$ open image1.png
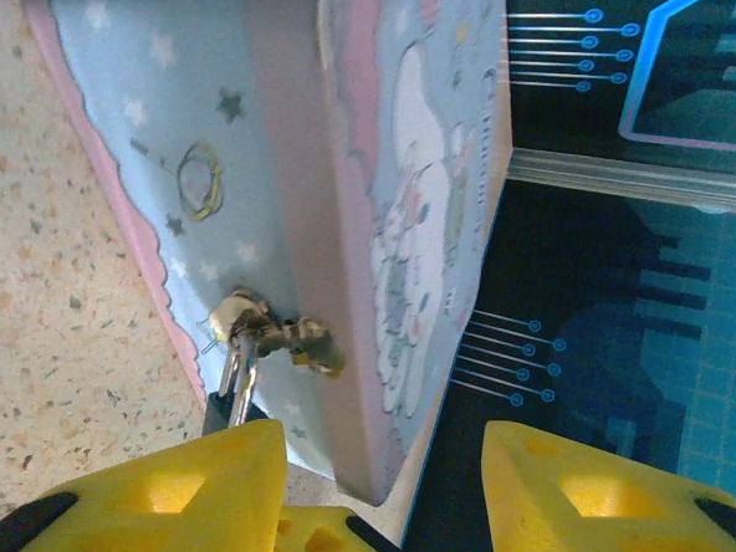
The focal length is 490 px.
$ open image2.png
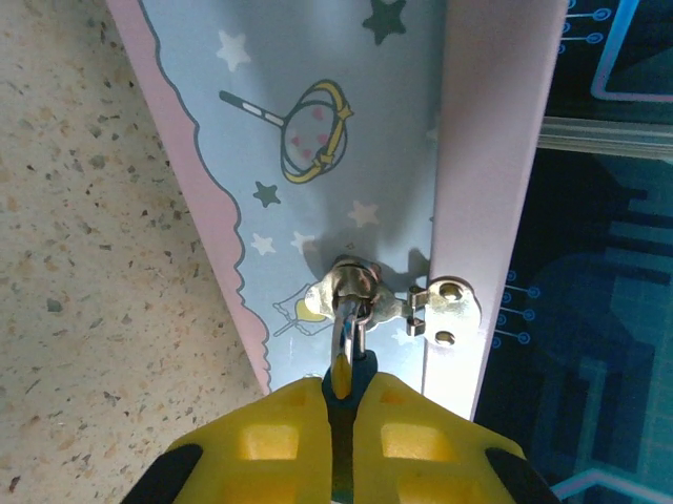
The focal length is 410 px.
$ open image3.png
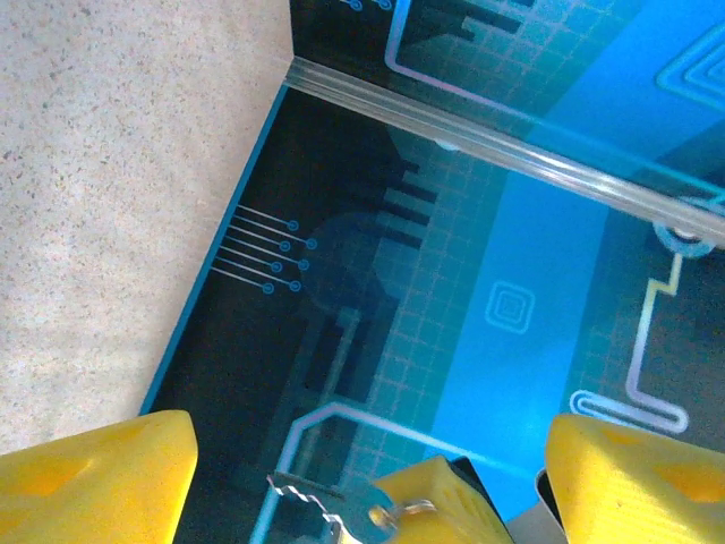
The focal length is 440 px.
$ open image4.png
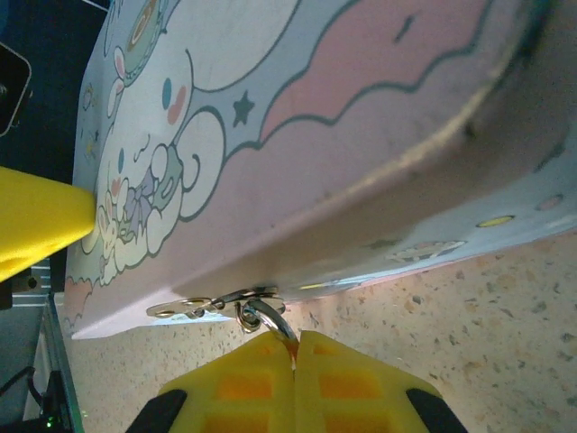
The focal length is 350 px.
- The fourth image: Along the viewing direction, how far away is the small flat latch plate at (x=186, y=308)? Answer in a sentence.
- The small flat latch plate at (x=186, y=308) sits 9.8 centimeters from the camera.
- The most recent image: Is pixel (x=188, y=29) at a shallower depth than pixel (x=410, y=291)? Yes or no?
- yes
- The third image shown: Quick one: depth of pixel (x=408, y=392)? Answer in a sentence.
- From the lens, pixel (x=408, y=392) is about 69.2 centimeters away.
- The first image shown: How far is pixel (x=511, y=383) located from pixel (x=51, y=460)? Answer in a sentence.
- The distance separating pixel (x=511, y=383) and pixel (x=51, y=460) is roughly 63.6 centimeters.
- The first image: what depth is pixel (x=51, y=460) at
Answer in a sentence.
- Pixel (x=51, y=460) sits 13.3 centimeters from the camera.
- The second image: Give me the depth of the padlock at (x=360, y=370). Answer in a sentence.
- The padlock at (x=360, y=370) is at a depth of 8.8 centimeters.
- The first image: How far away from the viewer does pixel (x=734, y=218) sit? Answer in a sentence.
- The camera sees pixel (x=734, y=218) at a depth of 66.8 centimeters.
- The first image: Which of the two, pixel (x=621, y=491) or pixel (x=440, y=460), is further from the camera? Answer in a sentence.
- Given pixel (x=621, y=491) and pixel (x=440, y=460), the farther one from the lens is pixel (x=440, y=460).
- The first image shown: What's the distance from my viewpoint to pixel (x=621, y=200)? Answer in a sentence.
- The depth at pixel (x=621, y=200) is 72.6 centimeters.
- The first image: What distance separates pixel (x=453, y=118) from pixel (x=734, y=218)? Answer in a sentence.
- The real-world distance between pixel (x=453, y=118) and pixel (x=734, y=218) is approximately 71.7 centimeters.
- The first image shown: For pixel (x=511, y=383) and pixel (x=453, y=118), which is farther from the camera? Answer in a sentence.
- Between pixel (x=453, y=118) and pixel (x=511, y=383), the one that lies farther from the camera is pixel (x=511, y=383).
